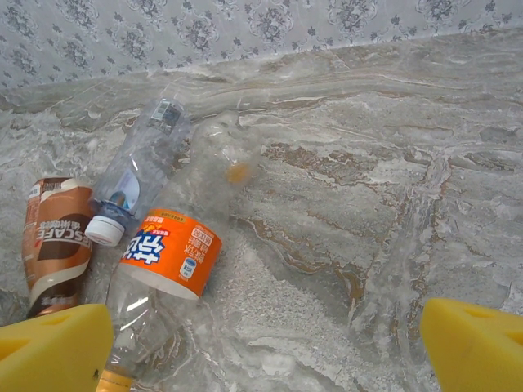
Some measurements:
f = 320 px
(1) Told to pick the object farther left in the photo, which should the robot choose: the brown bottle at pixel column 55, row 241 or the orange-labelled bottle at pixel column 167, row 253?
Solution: the brown bottle
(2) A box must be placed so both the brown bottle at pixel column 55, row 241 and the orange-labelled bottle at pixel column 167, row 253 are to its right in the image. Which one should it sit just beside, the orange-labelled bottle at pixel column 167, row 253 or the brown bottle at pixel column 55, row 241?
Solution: the brown bottle
